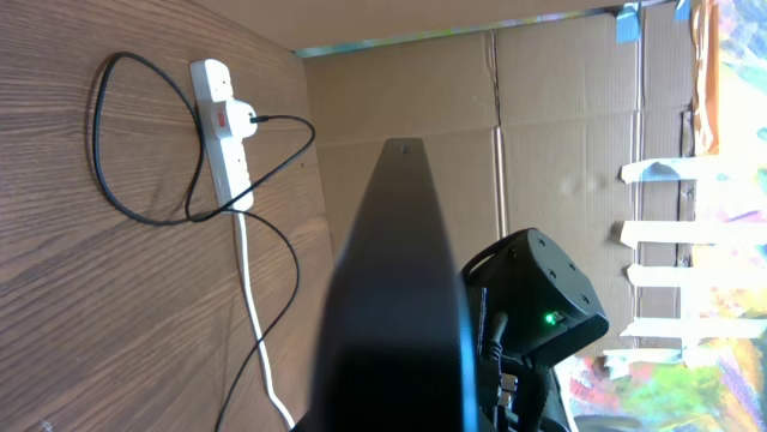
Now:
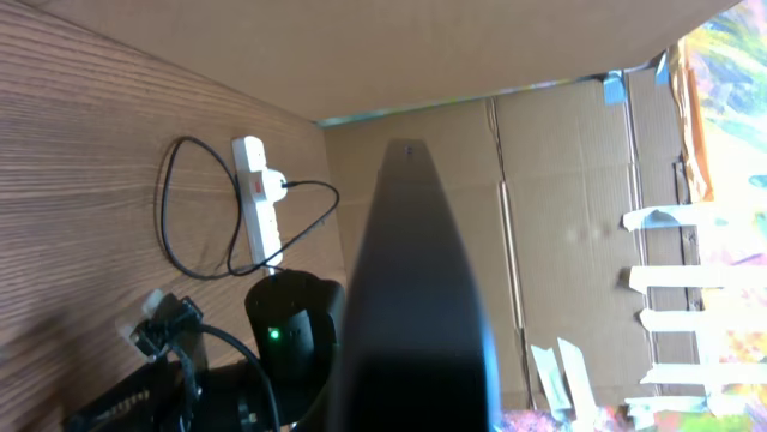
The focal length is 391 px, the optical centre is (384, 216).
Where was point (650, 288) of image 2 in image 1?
[640, 243]
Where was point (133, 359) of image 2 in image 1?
[62, 316]
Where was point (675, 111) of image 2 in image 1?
[691, 52]
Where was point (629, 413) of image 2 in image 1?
[606, 364]
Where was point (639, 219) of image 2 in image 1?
[638, 171]
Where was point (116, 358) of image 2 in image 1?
[41, 315]
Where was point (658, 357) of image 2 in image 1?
[640, 311]
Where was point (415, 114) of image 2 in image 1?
[406, 47]
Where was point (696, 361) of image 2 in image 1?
[677, 316]
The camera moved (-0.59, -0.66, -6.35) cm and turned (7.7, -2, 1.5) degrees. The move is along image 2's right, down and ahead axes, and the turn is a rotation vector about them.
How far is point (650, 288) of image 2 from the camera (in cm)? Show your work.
In image 1: (640, 243)
Lens distortion: small
Corrected for the turn = (640, 243) rotated by (-7.7, 2, -1.5) degrees = (666, 291)
Shift in x = 666 - 650 = 16 px
Pixels from centre = 666 - 384 = 282 px
Depth = (focal length × move right - pixels from centre × move ahead) / shift = (391 × (-0.59) - 282 × (-6.35)) / 16 = (-230.69 - (-1790.7)) / 16 = 1560.01 / 16 = 97.5 cm
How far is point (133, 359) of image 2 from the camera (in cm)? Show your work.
In image 1: (62, 316)
Lens distortion: small
Corrected for the turn = (62, 316) rotated by (-7.7, 2, -1.5) degrees = (74, 379)
Shift in x = 74 - 133 = -59 px
Pixels from centre = 74 - 384 = -310 px
Depth = (focal length × move right - pixels from centre × move ahead) / shift = (391 × (-0.59) - (-310) × (-6.35)) / (-59) = (-230.69 - 1968.5) / (-59) = -2199.19 / (-59) = 37.3 cm
